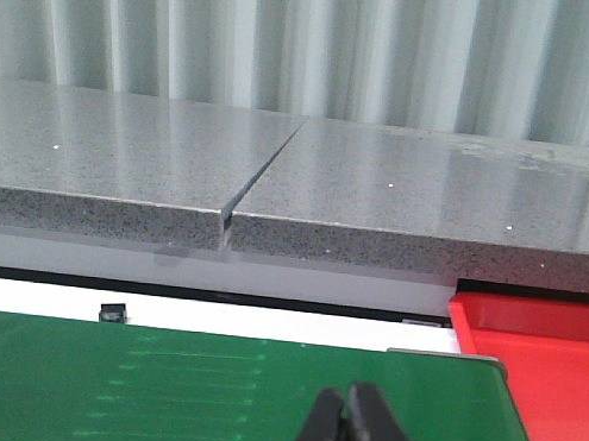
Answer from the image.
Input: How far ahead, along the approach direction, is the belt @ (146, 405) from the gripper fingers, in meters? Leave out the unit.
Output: 0.165
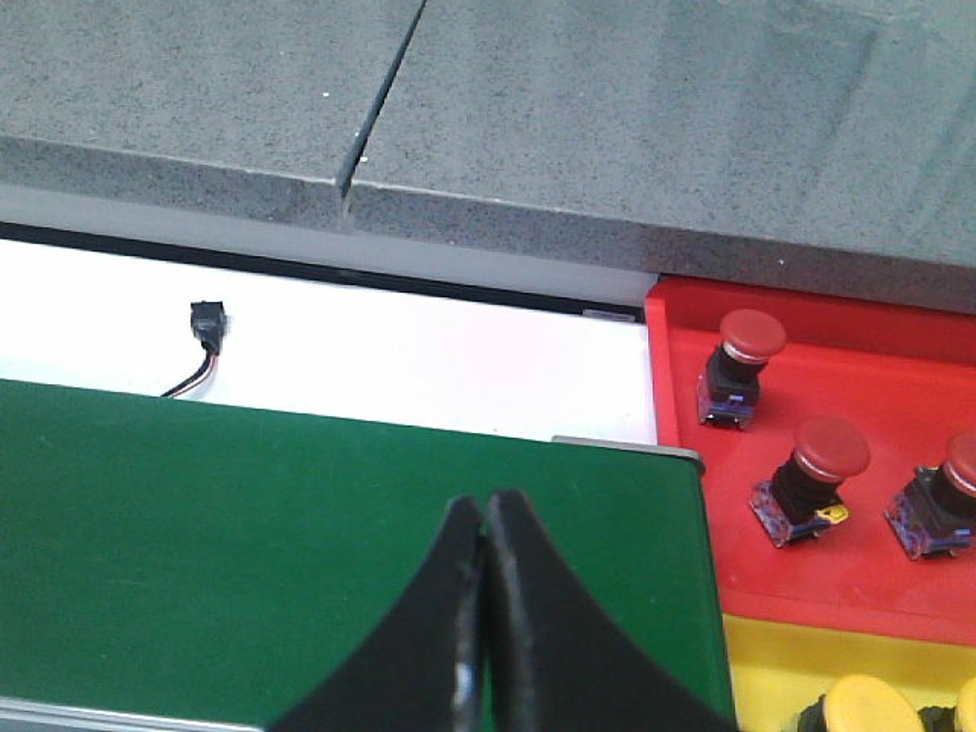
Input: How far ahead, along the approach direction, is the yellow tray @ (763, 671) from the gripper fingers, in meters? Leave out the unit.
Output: 0.201
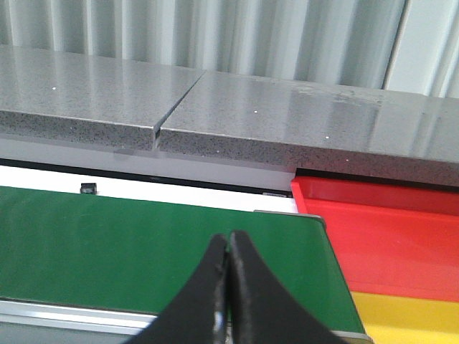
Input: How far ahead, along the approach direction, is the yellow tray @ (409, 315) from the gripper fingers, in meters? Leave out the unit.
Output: 0.171
